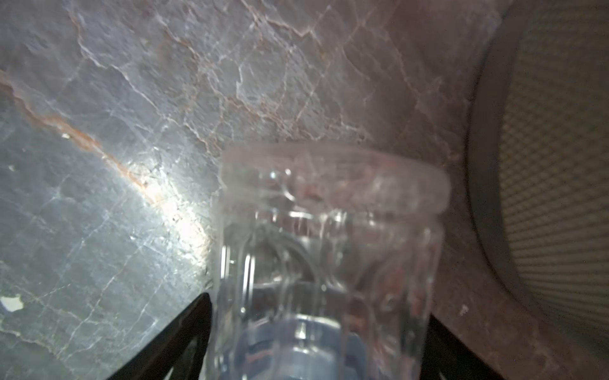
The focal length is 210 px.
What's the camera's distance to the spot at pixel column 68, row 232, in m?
0.093 meters
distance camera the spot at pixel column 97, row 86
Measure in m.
0.088 meters
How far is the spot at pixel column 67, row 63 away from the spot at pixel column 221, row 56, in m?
0.061 meters
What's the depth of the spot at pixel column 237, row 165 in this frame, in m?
0.097 meters
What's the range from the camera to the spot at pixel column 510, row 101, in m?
0.086 meters
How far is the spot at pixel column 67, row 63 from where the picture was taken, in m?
0.086 meters
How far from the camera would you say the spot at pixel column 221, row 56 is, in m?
0.091 meters
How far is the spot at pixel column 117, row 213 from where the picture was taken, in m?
0.094 meters
